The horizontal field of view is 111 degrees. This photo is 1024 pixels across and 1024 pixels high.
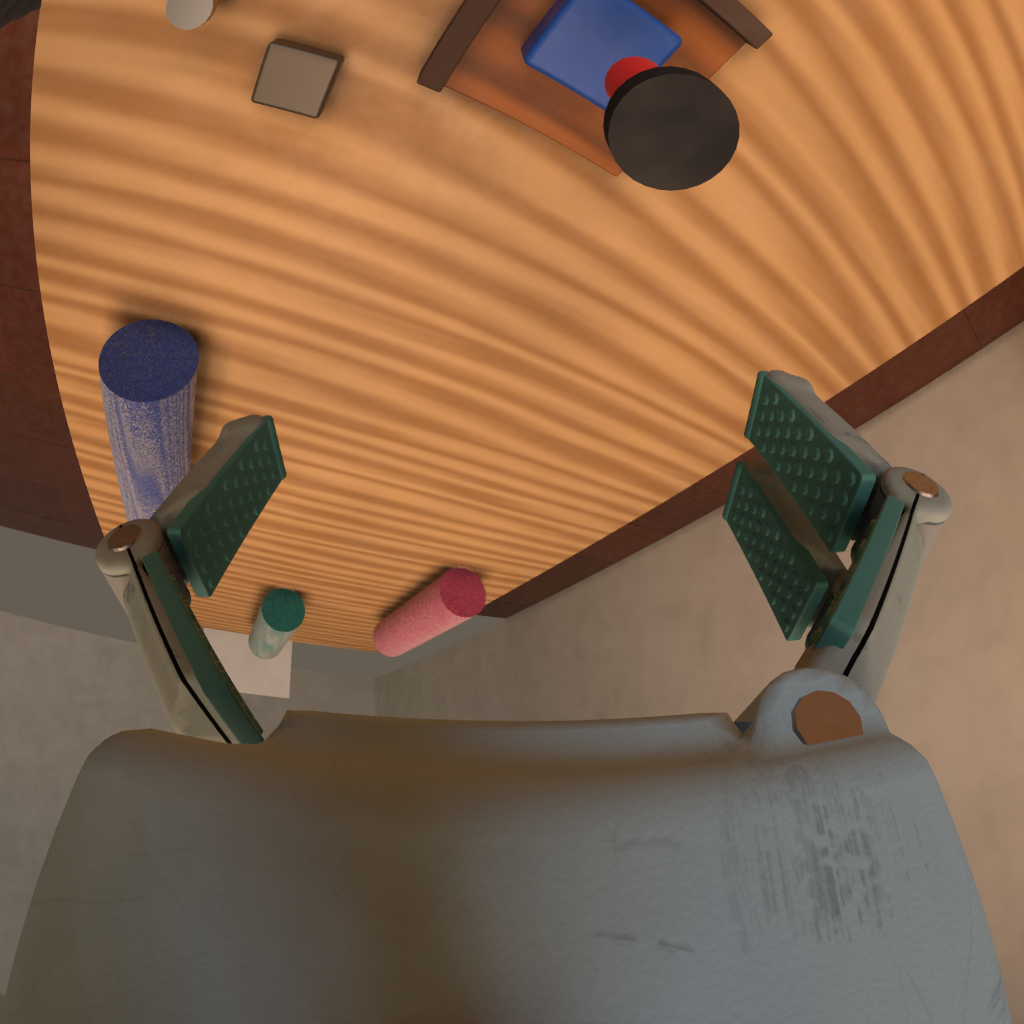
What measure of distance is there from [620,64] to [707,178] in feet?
0.276

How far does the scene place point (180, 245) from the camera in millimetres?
413

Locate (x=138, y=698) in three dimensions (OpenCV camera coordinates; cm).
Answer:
(-464.3, 231.9, 515.5)

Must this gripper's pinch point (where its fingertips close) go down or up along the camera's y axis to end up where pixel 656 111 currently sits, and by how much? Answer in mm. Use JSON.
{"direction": "up", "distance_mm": 149}

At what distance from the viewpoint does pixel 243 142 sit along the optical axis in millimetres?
333

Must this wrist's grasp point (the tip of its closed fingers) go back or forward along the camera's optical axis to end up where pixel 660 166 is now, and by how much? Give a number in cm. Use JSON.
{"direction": "forward", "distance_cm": 6.6}

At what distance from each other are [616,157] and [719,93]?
55 mm

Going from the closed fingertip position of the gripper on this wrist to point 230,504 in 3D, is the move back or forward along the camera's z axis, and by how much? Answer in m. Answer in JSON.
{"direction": "back", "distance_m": 0.025}

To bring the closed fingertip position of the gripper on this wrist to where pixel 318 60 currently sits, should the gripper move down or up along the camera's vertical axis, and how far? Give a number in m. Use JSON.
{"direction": "up", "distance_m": 0.311}

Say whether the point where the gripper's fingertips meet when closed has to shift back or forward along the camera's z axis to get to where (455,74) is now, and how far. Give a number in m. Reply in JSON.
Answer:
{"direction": "forward", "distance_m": 0.171}

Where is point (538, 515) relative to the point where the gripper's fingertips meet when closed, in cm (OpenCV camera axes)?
(5.1, 2.4, 87.0)

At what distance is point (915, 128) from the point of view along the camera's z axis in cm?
30.3

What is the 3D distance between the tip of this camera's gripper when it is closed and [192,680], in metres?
0.090

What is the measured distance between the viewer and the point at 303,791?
1.34 inches

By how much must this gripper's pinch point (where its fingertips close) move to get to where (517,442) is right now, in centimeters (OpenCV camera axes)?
(0.9, -8.6, 64.9)

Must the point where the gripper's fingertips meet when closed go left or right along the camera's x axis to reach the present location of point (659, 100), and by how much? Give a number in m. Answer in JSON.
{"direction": "right", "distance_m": 0.061}

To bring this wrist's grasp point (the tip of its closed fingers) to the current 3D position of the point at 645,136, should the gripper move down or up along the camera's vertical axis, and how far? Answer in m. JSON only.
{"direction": "up", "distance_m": 0.143}

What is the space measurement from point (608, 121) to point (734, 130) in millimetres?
57

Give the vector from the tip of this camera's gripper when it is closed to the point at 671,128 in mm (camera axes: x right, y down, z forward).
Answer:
(69, -146, 48)

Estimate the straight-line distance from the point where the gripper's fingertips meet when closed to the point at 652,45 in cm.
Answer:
33.2
